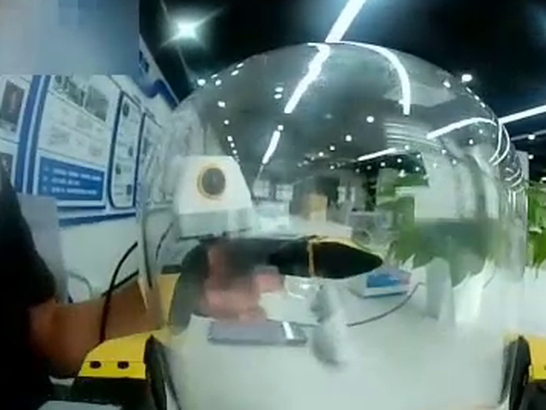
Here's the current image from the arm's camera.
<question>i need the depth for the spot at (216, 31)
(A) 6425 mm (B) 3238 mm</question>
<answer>B</answer>
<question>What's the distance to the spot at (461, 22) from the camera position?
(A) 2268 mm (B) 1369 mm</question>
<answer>A</answer>
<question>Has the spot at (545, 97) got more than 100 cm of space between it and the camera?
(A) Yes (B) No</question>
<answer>A</answer>
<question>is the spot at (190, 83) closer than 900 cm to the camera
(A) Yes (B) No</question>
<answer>A</answer>
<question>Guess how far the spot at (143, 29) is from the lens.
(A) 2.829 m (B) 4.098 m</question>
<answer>A</answer>
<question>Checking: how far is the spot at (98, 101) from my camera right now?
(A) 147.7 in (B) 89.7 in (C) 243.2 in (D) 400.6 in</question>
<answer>B</answer>
